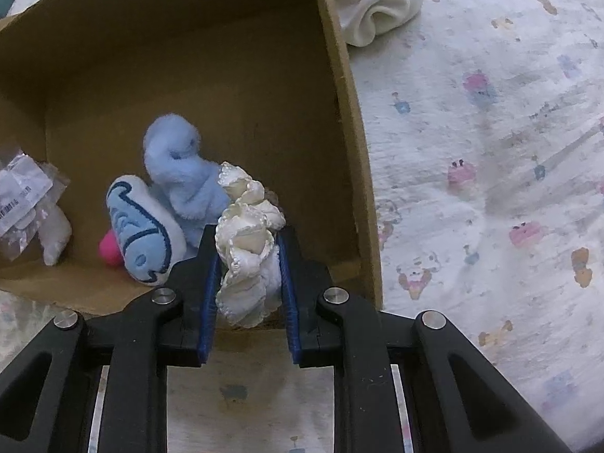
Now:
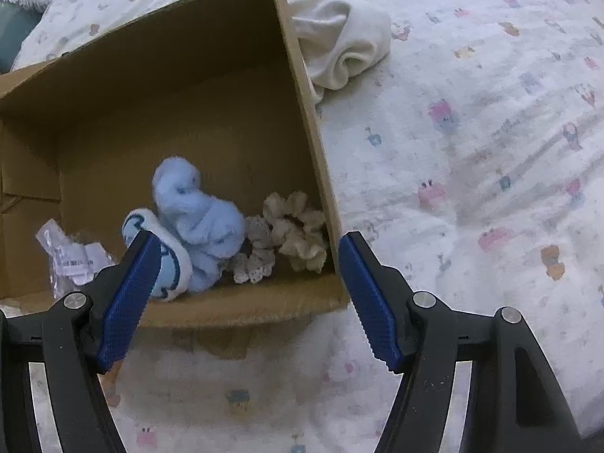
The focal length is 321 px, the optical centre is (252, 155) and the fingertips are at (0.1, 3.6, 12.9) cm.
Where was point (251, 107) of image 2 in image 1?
[264, 59]
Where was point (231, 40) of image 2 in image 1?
out of view
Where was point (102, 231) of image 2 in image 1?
[84, 201]
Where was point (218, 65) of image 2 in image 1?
[228, 9]
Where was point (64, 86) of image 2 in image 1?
[49, 32]
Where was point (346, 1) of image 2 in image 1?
out of view
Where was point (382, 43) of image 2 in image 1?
[415, 0]
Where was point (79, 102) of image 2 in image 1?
[66, 51]
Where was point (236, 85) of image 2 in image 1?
[247, 34]
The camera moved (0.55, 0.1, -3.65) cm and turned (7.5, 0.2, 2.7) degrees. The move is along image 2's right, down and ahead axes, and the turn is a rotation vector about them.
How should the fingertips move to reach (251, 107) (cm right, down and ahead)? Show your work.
Same point in image 1: (264, 59)
Lens distortion: small
Without the rotation = (264, 59) rotated by (-7.5, -0.2, -2.7) degrees = (259, 103)
Parallax in x = 259 - 251 = 8 px, too small to triangulate
Depth by eye ~ 26.3 cm
Right of the camera = (x - centre x) * depth / focal length = (251 - 252) * 26.3 / 321 = -0.1 cm
Down from the camera = (y - centre y) * depth / focal length = (107 - 155) * 26.3 / 321 = -3.9 cm
From the fingertips = (right, down, depth) - fingertips = (-0.1, -3.9, 26.3) - (0.1, 3.6, 12.9) = (-0.2, -7.5, 13.4) cm
If I closed now, would that point be between the fingertips? no
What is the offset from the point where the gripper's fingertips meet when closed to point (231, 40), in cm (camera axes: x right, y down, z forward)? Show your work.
Same point in image 1: out of view, so can't triangulate
Depth by eye ~ 22.6 cm
Right of the camera ~ -1.5 cm
Down from the camera ~ -8.5 cm
From the fingertips = (right, down, depth) - fingertips = (-1.5, -8.5, 22.6) - (0.1, 3.6, 12.9) = (-1.6, -12.1, 9.7) cm
If I closed now, would that point be between the fingertips? no
